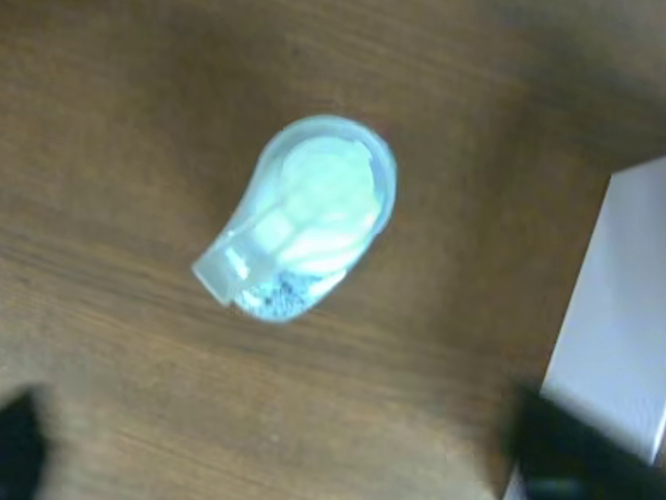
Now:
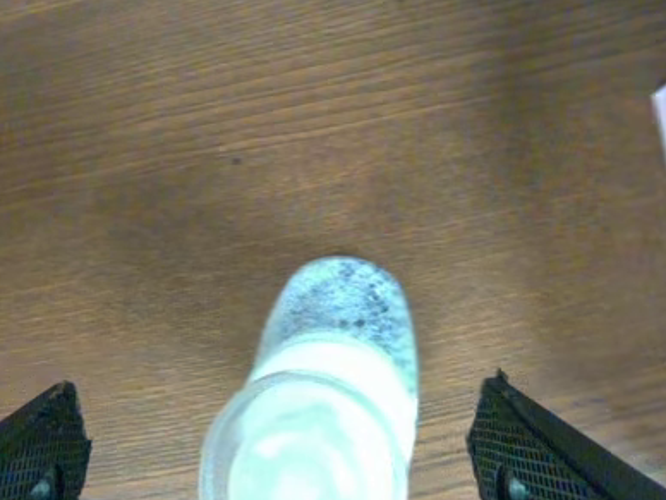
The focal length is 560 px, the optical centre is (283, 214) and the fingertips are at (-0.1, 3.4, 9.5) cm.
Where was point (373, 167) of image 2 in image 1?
[394, 115]
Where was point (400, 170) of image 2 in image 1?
[412, 129]
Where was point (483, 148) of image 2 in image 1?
[478, 148]
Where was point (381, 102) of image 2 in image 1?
[427, 73]
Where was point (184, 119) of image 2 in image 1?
out of view
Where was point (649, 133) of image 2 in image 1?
[593, 201]
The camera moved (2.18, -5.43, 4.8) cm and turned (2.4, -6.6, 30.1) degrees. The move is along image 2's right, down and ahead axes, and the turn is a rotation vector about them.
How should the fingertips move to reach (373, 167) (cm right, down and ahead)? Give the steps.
Same point in image 1: (394, 115)
Lens distortion: small
Corrected for the turn = (394, 115) rotated by (-2.4, 6.6, -30.1) degrees = (398, 76)
Shift in y = 76 - 167 = -91 px
Pixels from centre = 76 - 214 = -138 px
Depth = (focal length * move down - pixels from centre * move ahead) / shift = (560 * (-5.43) - (-138) * 4.8) / (-91) = (-3040.8 - (-662.4)) / (-91) = -2378.4 / (-91) = 26.1 cm
Right of the camera = (x - centre x) * depth / focal length = (373 - 283) * 26.1 / 560 = 4.2 cm
Down from the camera = (y - centre y) * depth / focal length = (167 - 214) * 26.1 / 560 = -2.2 cm
From the fingertips = (right, down, depth) - fingertips = (4.2, -2.2, 26.1) - (-0.1, 3.4, 9.5) = (4.3, -5.6, 16.6) cm
Would the fingertips close on that exact spot? no
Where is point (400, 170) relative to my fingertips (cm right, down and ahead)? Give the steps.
Same point in image 1: (412, 129)
Lens distortion: small
Corrected for the turn = (412, 129) rotated by (-2.4, 6.6, -30.1) degrees = (422, 79)
Shift in y = 79 - 170 = -91 px
Pixels from centre = 79 - 214 = -135 px
Depth = (focal length * move down - pixels from centre * move ahead) / shift = (560 * (-5.43) - (-135) * 4.8) / (-91) = (-3040.8 - (-648)) / (-91) = -2392.8 / (-91) = 26.3 cm
Right of the camera = (x - centre x) * depth / focal length = (400 - 283) * 26.3 / 560 = 5.5 cm
Down from the camera = (y - centre y) * depth / focal length = (170 - 214) * 26.3 / 560 = -2.1 cm
From the fingertips = (right, down, depth) - fingertips = (5.5, -2.1, 26.3) - (-0.1, 3.4, 9.5) = (5.6, -5.5, 16.8) cm
Would the fingertips close on that exact spot? no
